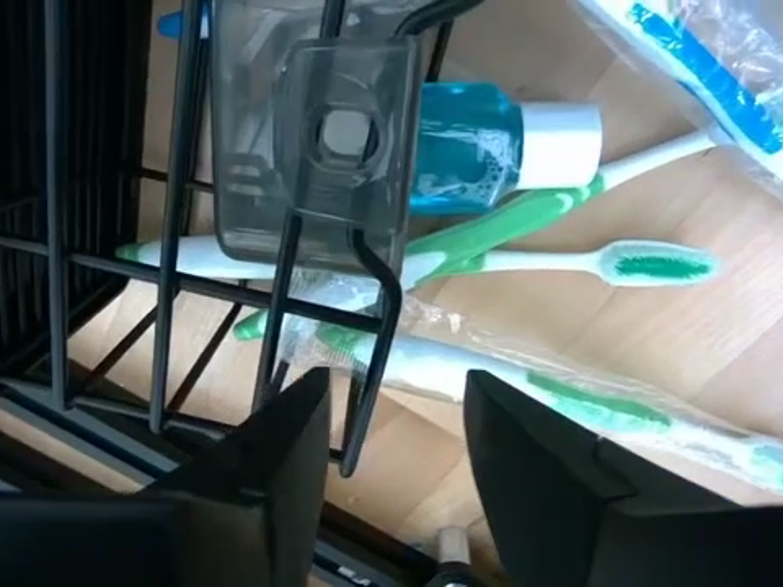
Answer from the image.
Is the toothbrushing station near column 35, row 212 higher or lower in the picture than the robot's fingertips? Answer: higher
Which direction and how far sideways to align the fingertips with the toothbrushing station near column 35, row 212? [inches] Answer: left: 3.2
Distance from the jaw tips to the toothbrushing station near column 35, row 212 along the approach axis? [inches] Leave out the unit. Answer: 0.9
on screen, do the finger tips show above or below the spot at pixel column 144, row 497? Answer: above
